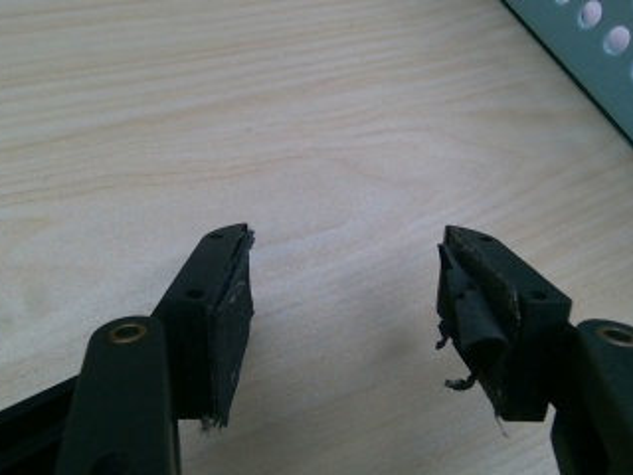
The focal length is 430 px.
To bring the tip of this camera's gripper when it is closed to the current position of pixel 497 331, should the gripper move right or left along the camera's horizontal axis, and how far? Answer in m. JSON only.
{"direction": "right", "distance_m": 0.022}

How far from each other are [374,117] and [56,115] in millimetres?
109

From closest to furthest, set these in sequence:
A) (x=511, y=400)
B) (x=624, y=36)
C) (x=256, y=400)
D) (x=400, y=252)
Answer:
(x=511, y=400) < (x=256, y=400) < (x=400, y=252) < (x=624, y=36)

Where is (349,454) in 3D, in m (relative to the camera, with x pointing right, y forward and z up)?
(0.008, 0.102, -0.052)

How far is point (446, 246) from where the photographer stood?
97 millimetres

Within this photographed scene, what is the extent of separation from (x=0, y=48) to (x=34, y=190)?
6.7 centimetres

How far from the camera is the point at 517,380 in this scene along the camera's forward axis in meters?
0.072

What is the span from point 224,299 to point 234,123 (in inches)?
3.48

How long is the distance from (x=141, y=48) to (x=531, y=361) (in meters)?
0.163

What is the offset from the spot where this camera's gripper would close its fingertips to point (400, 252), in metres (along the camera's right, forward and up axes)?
(0.017, 0.018, 0.002)

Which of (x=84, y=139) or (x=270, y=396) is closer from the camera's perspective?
(x=270, y=396)

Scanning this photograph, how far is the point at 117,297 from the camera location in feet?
0.373

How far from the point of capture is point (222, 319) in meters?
0.074

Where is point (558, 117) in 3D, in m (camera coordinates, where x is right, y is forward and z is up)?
(0.094, 0.168, 0.047)

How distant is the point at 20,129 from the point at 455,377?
153 mm

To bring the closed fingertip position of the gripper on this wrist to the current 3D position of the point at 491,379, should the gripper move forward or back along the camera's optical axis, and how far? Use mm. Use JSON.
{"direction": "back", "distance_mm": 37}

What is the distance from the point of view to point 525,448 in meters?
0.108

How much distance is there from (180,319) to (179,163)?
0.080 meters

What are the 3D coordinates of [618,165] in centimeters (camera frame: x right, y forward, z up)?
(11.1, 15.9, 2.7)

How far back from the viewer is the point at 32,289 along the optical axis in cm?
11.2

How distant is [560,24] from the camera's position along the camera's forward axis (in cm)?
17.0

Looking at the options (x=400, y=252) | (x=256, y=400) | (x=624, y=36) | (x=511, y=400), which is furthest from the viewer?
(x=624, y=36)

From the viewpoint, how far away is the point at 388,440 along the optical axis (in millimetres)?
105

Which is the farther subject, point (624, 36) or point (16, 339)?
point (624, 36)

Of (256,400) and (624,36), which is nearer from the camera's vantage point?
(256,400)

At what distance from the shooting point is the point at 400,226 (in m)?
0.135

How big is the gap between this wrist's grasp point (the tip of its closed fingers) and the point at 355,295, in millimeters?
14
